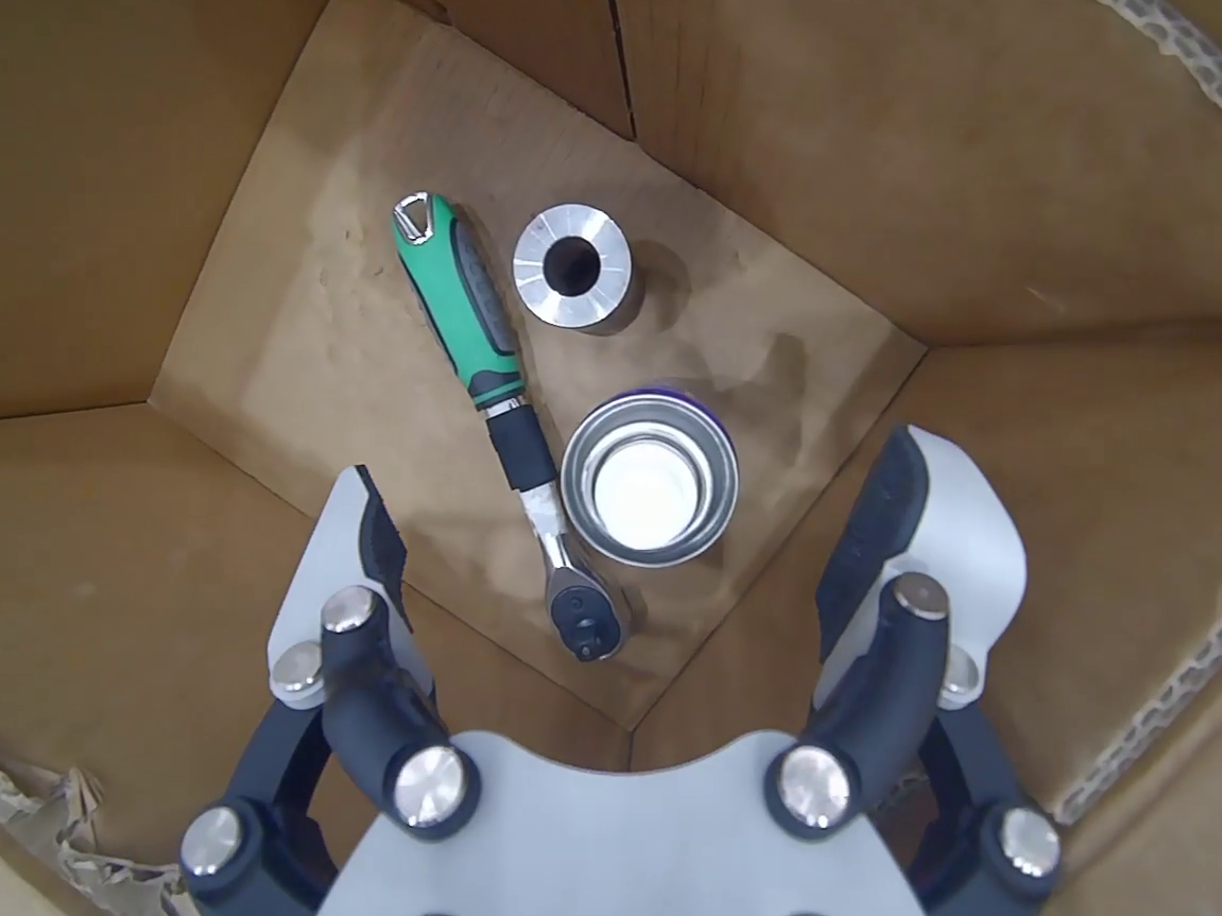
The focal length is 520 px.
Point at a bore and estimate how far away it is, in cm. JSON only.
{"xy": [571, 272], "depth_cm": 17.1}
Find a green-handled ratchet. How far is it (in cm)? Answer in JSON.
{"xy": [465, 301], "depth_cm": 19.5}
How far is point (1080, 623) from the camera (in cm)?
8.4
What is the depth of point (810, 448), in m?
0.211
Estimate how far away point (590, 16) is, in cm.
12.5
